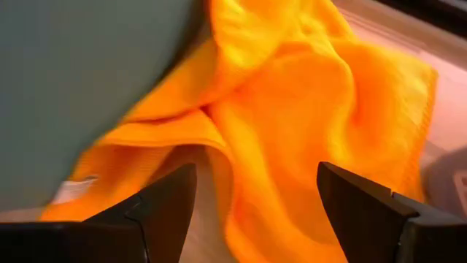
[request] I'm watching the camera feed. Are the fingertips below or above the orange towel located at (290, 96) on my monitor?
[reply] Below.
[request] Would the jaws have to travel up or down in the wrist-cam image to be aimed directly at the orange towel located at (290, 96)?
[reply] Up.
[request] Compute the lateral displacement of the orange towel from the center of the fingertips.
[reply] 0.024 metres to the right.
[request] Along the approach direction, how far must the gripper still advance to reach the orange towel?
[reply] Around 0.058 metres.
